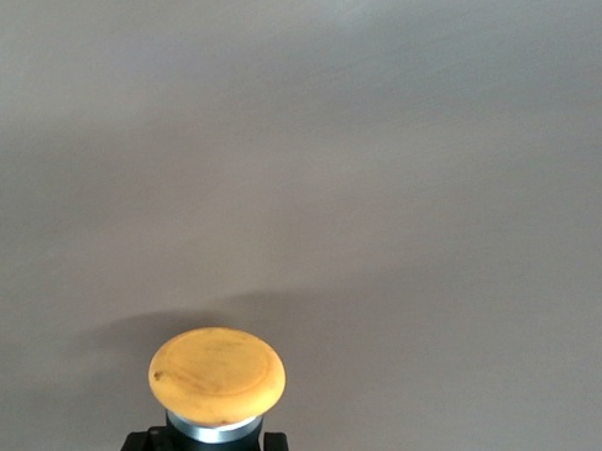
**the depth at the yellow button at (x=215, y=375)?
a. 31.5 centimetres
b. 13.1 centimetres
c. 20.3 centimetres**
b

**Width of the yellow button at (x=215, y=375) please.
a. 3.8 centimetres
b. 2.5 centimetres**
a

